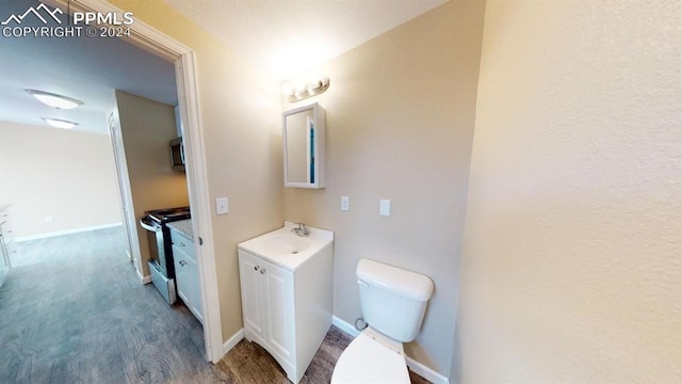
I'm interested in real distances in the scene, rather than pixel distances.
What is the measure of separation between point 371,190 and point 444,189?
1.51ft

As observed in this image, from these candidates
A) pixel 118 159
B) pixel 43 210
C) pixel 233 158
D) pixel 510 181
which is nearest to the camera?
pixel 510 181

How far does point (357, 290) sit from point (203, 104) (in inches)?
67.2

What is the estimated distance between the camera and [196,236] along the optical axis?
131 cm

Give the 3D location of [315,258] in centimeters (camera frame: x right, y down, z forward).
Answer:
(-18, 48, 138)

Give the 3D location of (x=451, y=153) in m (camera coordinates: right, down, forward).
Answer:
(0.62, -0.22, 1.08)

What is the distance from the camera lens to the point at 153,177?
2332 mm

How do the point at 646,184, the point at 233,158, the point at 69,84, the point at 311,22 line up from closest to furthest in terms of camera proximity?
the point at 646,184 → the point at 311,22 → the point at 233,158 → the point at 69,84

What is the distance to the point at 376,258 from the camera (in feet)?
4.54

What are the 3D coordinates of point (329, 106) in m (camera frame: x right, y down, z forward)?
(-0.09, -0.66, 1.47)

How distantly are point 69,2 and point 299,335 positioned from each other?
193cm

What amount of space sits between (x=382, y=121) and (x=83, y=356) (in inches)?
108

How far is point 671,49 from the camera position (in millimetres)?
247

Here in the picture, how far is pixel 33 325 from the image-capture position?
5.54ft

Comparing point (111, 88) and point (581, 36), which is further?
point (111, 88)

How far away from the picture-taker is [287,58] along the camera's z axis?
146 centimetres

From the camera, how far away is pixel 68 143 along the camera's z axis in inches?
157

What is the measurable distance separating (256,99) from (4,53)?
1.89 meters

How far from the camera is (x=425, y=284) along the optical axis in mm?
1146

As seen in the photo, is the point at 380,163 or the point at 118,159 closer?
the point at 380,163

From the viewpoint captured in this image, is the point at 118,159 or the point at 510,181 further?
the point at 118,159

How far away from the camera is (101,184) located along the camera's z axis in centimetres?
440

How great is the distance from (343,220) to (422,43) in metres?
1.25
